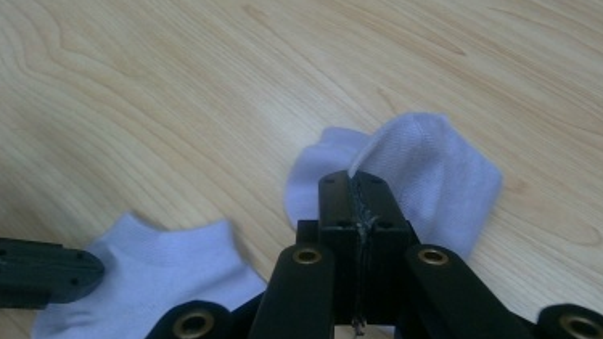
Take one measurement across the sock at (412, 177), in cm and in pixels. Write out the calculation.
Physical size ≈ 9.8 cm
Endpoints: (300, 156), (497, 194)
Size in the image = sqrt((497 - 300)^2 + (194 - 156)^2) = 201 px
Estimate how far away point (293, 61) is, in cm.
22.4
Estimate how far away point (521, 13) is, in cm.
23.4
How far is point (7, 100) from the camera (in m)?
0.222
